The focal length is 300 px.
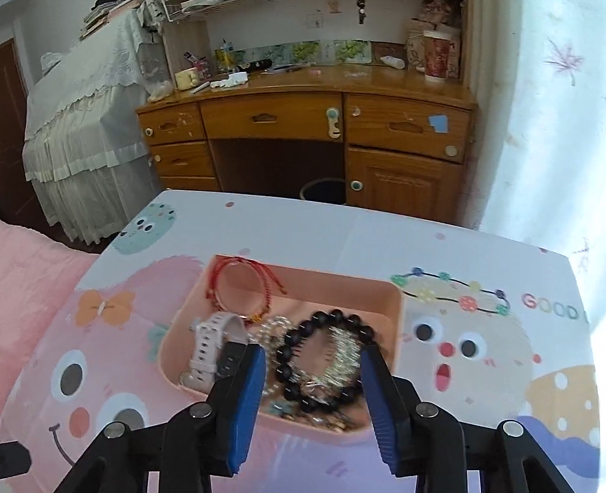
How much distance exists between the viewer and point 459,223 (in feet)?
2.57

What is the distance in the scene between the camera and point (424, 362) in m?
0.22

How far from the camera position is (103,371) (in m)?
0.24

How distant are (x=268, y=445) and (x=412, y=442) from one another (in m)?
0.17

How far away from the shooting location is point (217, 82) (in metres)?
0.89

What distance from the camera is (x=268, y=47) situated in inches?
45.38

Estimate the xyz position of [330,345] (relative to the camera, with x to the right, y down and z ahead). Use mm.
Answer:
(23, 84, 242)

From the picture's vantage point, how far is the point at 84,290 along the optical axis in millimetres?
338

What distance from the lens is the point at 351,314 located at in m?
0.27

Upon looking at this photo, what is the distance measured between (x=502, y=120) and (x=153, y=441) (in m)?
0.56

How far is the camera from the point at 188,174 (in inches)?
44.34

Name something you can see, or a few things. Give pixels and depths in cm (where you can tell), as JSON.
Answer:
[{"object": "white strapped wristwatch", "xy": [210, 343], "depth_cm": 19.5}, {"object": "red cord bracelet", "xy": [241, 283]}, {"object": "shallow peach-pink plastic tray", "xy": [387, 296], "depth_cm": 24.0}, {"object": "glittery silver chain bracelet", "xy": [342, 356]}, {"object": "black round-bead bracelet", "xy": [299, 340]}]

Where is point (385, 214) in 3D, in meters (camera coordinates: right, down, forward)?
(0.107, -0.043, 0.375)

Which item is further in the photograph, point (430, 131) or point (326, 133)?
point (326, 133)

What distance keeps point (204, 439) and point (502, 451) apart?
77 millimetres

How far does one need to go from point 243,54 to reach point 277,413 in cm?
149.2

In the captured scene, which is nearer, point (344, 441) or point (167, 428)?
point (167, 428)

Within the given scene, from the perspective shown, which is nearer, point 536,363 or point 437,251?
point 536,363
